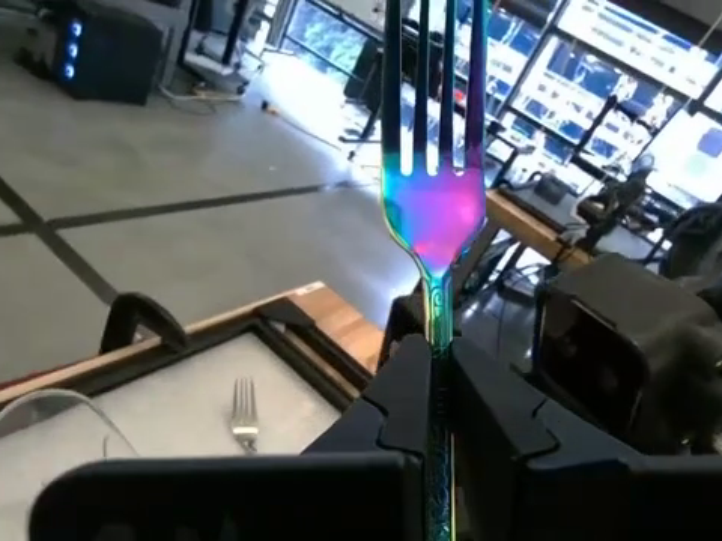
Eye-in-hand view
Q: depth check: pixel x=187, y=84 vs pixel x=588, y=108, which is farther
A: Pixel x=187, y=84 is the more distant one.
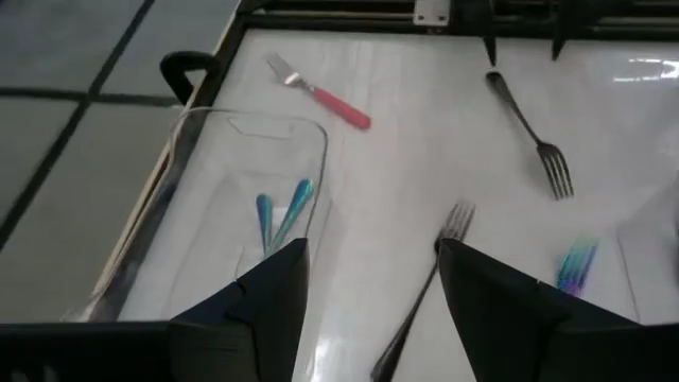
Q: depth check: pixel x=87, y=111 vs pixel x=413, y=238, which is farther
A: Pixel x=87, y=111 is the more distant one.
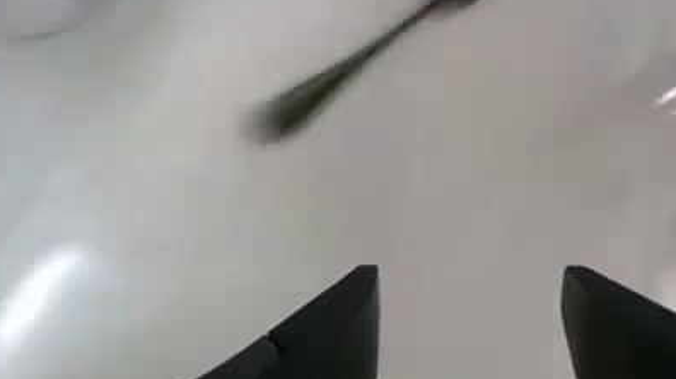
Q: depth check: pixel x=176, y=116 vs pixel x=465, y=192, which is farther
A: Pixel x=465, y=192 is the more distant one.
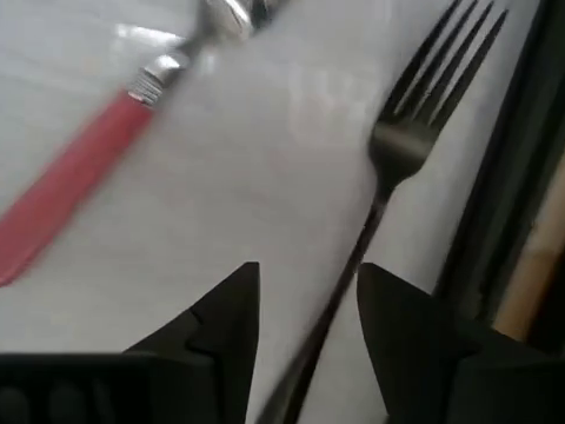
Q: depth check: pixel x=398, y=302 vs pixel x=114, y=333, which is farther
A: Pixel x=114, y=333 is the more distant one.
